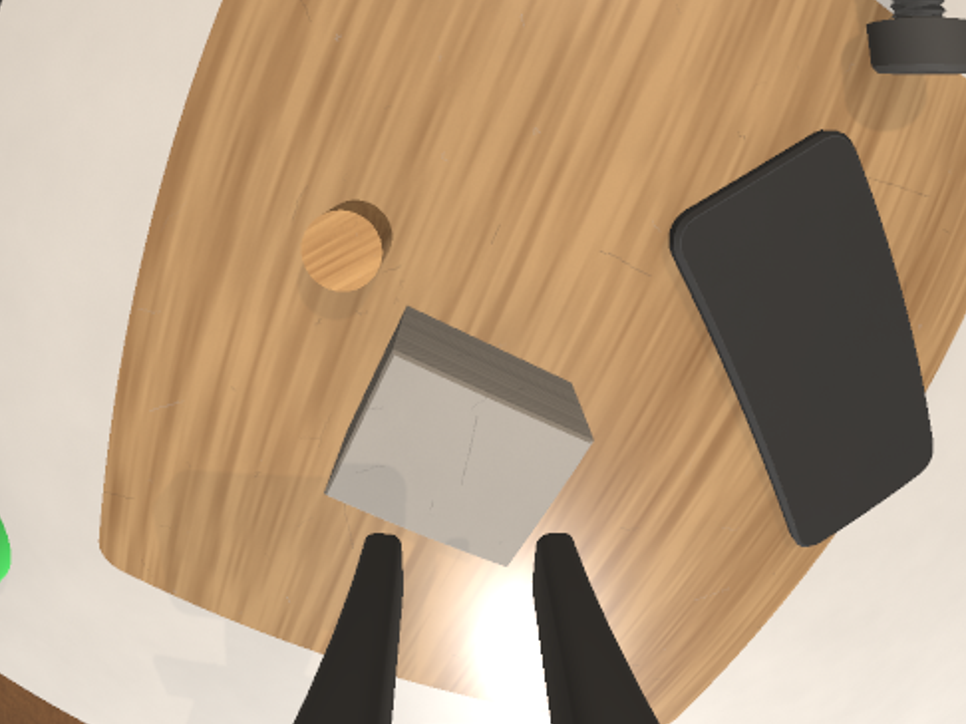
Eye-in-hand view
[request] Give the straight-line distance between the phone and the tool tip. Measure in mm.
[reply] 145 millimetres
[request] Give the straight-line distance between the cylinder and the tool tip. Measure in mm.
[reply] 90 millimetres
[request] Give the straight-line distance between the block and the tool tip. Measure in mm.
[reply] 56 millimetres
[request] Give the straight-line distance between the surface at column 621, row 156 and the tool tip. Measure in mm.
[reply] 124 millimetres
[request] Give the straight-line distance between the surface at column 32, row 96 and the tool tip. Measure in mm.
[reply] 202 millimetres
